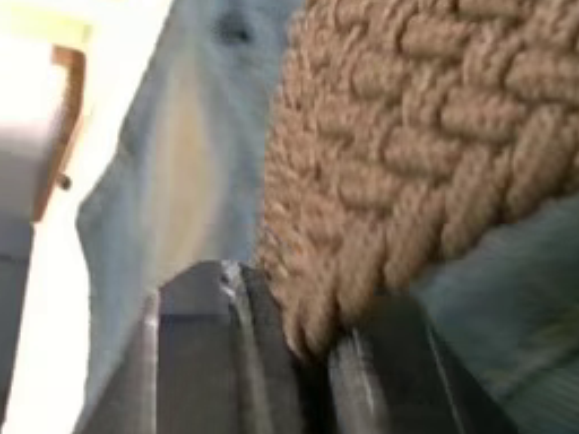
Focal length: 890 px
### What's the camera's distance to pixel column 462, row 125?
~68 millimeters

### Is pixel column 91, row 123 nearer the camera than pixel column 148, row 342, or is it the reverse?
pixel column 148, row 342

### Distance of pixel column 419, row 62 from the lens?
~72 millimeters

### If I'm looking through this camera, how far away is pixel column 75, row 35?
~773 millimeters

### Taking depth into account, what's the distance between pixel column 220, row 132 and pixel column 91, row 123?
~446 millimeters

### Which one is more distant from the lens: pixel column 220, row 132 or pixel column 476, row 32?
pixel column 220, row 132

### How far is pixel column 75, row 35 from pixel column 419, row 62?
~743 millimeters

